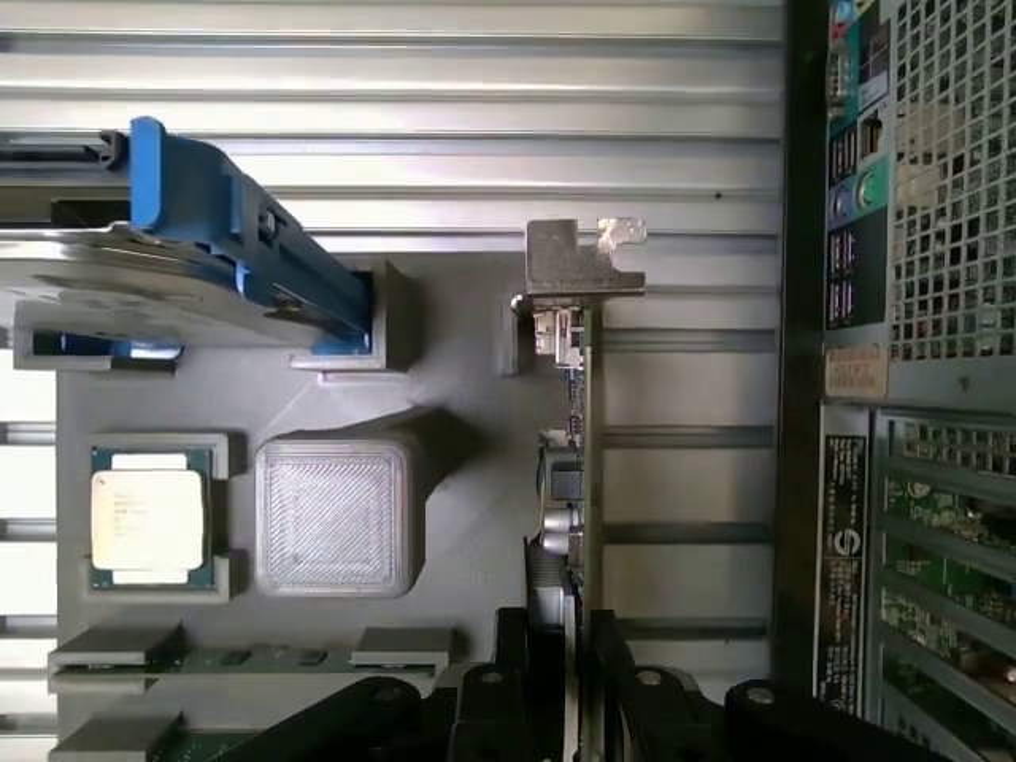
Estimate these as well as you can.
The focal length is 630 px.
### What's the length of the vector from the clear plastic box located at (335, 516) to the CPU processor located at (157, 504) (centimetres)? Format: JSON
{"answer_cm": 16.0}

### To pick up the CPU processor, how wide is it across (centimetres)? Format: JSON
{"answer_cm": 4.6}

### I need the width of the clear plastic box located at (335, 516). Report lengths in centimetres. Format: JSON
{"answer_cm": 2.6}

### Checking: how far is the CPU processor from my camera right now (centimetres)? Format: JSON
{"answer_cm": 22.7}

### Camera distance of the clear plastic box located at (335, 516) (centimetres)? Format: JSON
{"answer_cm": 10.3}

